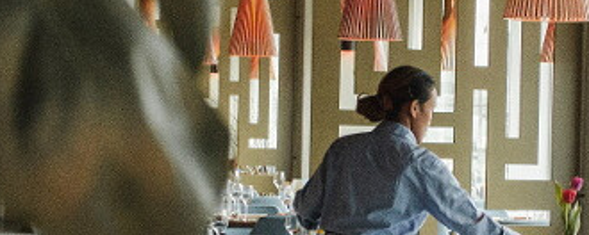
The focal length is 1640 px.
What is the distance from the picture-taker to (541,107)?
999 centimetres

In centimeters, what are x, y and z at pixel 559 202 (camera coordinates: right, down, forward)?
(136, 44, 835)

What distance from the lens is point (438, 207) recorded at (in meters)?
5.50

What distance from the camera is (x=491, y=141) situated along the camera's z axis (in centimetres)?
837

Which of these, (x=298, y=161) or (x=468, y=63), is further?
(x=298, y=161)

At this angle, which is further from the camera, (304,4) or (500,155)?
(304,4)

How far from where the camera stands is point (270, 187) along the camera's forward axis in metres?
13.4

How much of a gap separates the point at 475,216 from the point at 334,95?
9.22 feet

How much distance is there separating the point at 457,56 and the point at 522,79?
394mm

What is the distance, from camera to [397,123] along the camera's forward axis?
220 inches

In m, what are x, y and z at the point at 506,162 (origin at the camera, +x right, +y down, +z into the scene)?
(1.09, 0.23, 8.39)

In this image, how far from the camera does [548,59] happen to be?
391 inches

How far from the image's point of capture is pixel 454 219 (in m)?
5.51

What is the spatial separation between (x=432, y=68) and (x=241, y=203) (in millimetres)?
2278

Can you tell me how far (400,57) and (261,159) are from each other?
181 inches

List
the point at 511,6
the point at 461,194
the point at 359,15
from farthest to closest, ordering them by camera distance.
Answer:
the point at 359,15
the point at 511,6
the point at 461,194

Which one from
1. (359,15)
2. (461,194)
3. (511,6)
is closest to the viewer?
(461,194)

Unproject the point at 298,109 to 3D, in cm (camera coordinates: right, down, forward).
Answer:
(4, -7, 1345)

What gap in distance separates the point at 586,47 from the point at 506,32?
4.57 ft

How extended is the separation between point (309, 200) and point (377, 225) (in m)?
0.41

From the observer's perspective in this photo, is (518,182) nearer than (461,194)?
No

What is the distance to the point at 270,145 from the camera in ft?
45.0

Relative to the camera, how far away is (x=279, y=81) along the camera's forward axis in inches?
547
